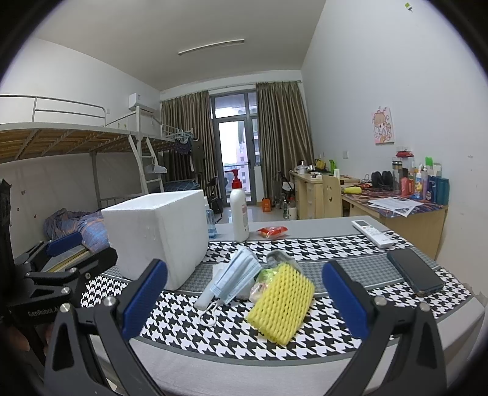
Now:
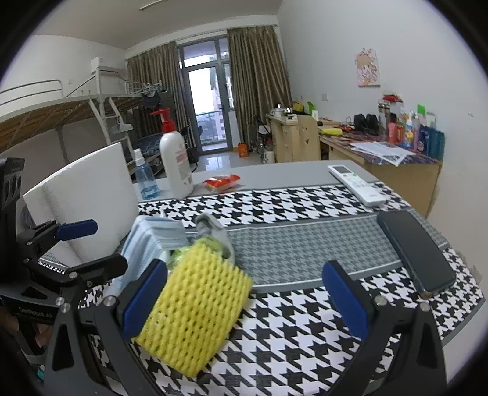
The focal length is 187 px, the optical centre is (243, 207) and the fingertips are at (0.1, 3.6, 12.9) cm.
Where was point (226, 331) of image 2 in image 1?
[303, 315]
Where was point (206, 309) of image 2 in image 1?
[294, 300]
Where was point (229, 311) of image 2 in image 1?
[305, 303]
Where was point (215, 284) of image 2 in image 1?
[297, 286]
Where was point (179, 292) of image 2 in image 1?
[279, 289]
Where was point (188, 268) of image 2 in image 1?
[282, 276]
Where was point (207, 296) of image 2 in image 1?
[294, 292]
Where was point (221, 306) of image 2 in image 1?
[301, 299]
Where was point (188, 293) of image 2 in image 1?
[284, 290]
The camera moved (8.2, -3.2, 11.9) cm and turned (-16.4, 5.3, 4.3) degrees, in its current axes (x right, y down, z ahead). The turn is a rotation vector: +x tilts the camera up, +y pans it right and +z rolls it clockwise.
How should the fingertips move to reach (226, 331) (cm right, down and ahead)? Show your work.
Same point in image 1: (303, 315)
Lens distortion: large, but it mostly cancels out here
Without the rotation = (303, 315) rotated by (16.4, -5.3, -4.3) degrees = (284, 247)
Parallax in y = 247 − 331 = -84 px
Pixels from centre = 247 − 207 = 40 px
Depth = (focal length × move down − pixels from centre × move ahead) / parallax = (187 × (-3.2) − 40 × 11.9) / (-84) = (-598.4 − 476) / (-84) = -1074.4 / (-84) = 12.8 cm
Right of the camera ≈ -1.4 cm
Down from the camera ≈ 10.2 cm
Offset = (right, down, depth) − fingertips = (-1.4, 10.2, 12.8) − (0.1, 3.6, 12.9) = (-1.5, 6.6, -0.1) cm
Between the fingers? no
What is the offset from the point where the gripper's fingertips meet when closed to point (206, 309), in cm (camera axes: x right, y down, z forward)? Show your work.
Same point in image 1: (294, 300)
Lens distortion: large, but it mostly cancels out here
Without the rotation = (294, 300) rotated by (16.4, -5.3, -4.3) degrees = (276, 236)
Parallax in y = 236 − 309 = -73 px
Pixels from centre = 236 − 207 = 29 px
Depth = (focal length × move down − pixels from centre × move ahead) / parallax = (187 × (-3.2) − 29 × 11.9) / (-73) = (-598.4 − 345.1) / (-73) = -943.5 / (-73) = 12.9 cm
Right of the camera ≈ -2.9 cm
Down from the camera ≈ 8.0 cm
Offset = (right, down, depth) − fingertips = (-2.9, 8.0, 12.9) − (0.1, 3.6, 12.9) = (-3.0, 4.4, 0.0) cm
Between the fingers? no
